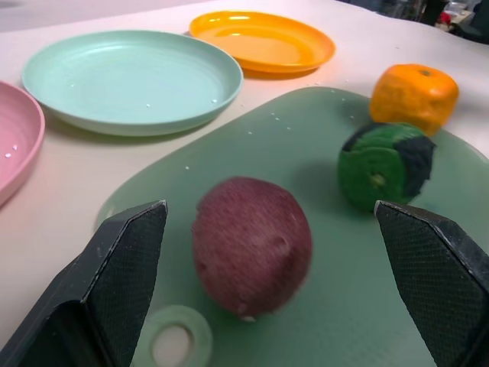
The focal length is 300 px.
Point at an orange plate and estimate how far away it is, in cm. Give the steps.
Pixel: (267, 42)
Opposite edges: (190, 29), (332, 54)
Size in pixels = sqrt((332 - 190)**2 + (54 - 29)**2) = 144 px
Physical size ~ 19.3 cm
Depth = focal length * physical size / size in pixels = 300 * 19.3 / 144 = 40.2 cm
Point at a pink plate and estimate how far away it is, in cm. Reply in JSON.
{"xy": [21, 114], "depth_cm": 23.3}
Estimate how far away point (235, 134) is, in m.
0.259
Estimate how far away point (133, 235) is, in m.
0.076
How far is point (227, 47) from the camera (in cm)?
39.9
